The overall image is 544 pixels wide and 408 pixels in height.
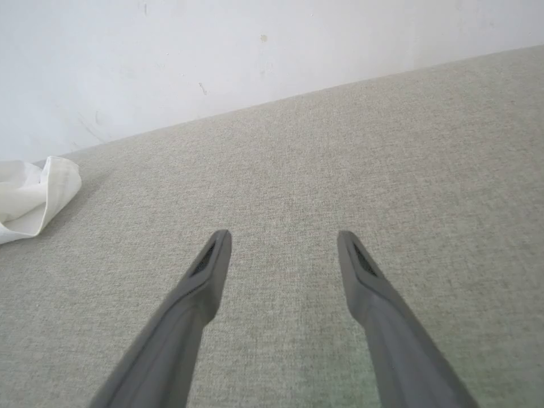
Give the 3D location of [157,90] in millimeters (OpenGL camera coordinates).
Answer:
(-192, 191, -477)

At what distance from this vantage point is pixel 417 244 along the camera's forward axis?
0.14 meters

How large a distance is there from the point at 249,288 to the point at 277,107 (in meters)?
0.22

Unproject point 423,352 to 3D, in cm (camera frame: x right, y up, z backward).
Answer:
(3.4, -3.4, -6.2)

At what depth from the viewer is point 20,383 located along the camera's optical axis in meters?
0.15

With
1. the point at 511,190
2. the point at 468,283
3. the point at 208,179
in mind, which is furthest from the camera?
the point at 208,179

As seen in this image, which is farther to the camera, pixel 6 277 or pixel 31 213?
pixel 31 213

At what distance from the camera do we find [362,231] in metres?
0.15

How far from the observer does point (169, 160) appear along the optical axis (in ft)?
0.91

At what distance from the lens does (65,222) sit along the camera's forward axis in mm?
247

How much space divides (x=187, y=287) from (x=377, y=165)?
14.9 centimetres

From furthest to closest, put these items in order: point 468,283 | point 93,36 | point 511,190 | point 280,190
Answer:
1. point 93,36
2. point 280,190
3. point 511,190
4. point 468,283

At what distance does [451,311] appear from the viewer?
4.40 inches

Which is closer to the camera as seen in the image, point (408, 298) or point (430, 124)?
point (408, 298)

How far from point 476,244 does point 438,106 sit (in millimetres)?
139

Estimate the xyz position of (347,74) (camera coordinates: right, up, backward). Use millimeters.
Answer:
(113, 196, -417)

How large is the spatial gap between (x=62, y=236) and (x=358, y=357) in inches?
9.43

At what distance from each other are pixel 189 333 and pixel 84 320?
0.13m

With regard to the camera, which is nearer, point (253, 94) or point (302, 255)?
point (302, 255)

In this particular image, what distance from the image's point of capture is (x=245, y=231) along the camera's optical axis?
0.571ft

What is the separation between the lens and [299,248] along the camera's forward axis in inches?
6.06

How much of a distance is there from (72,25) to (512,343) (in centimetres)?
59.5

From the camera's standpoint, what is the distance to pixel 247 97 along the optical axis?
46.6 centimetres
